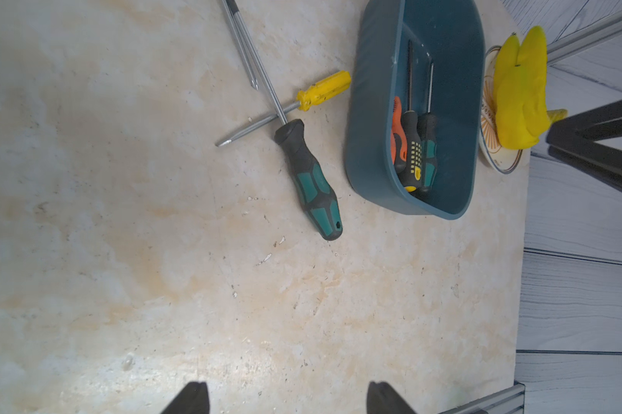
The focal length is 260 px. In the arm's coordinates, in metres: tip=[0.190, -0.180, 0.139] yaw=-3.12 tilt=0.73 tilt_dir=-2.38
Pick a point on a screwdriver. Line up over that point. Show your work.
Screwdriver: pixel (336, 83)
Going straight down, the gripper lands at: (189, 311)
Error right in the picture ≈ 0.138 m
Error up in the picture ≈ 0.198 m
Picture right, in the arm's axes = (cos(yaw), sin(yaw)) = (cos(-3.12), sin(-3.12)) = (-1.000, -0.022)
Picture up, in the arm's axes = (-sin(yaw), cos(yaw)) = (0.022, -1.000)
Move = error right · picture right + error up · picture up = 0.138 · (-1.000, -0.022) + 0.198 · (0.022, -1.000) = (-0.134, -0.201) m
Goal = tip + move = (0.190, -0.180) + (-0.134, -0.201) = (0.056, -0.381) m
Distance to move = √((-0.134)² + (-0.201)²) = 0.242 m
Already lined up (within 0.02 m)? 0.242 ≥ 0.02, so no
